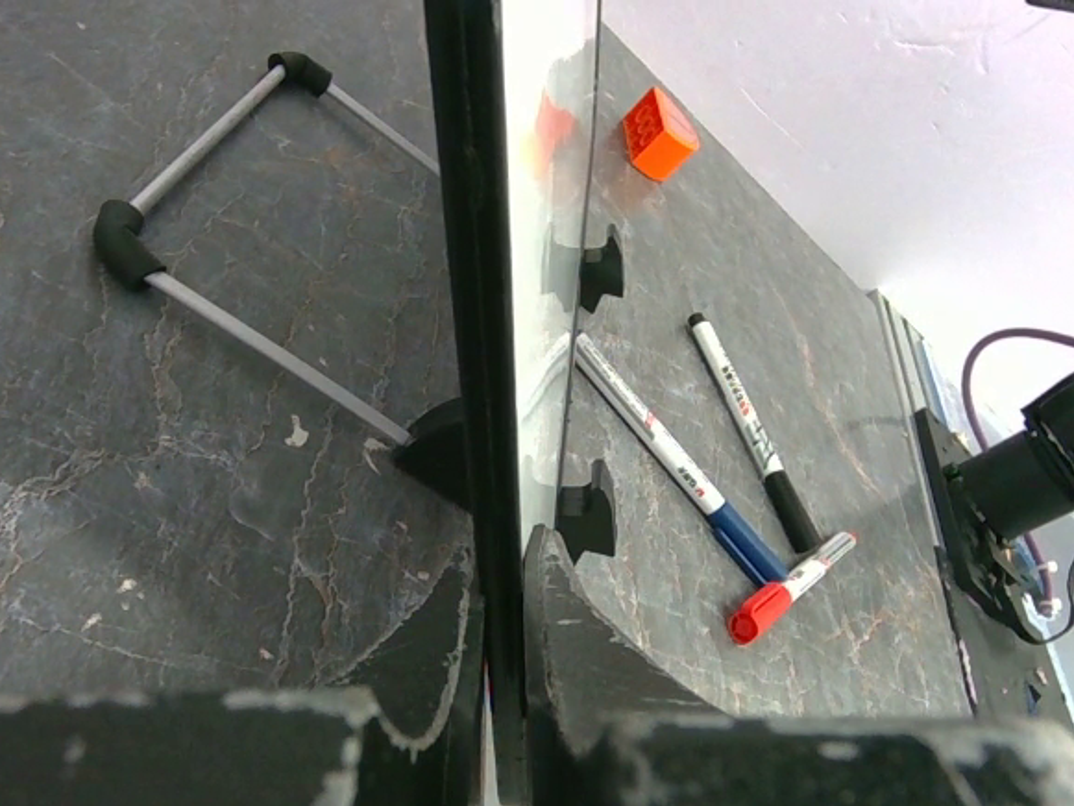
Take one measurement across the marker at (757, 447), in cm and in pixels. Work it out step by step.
Physical span ≈ 13.7 cm
Endpoints: (690, 316), (810, 549)
Apparent span = √((810 - 690)² + (549 - 316)²) = 262 px
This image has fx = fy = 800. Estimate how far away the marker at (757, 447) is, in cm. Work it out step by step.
Depth = focal length · physical span / apparent span = 800 · 13.7 / 262 = 41.8 cm
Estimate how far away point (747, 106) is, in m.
0.730
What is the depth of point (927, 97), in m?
0.694
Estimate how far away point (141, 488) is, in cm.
18.2
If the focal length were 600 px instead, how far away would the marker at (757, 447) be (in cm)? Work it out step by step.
Depth = focal length · physical span / apparent span = 600 · 13.7 / 262 = 31.4 cm
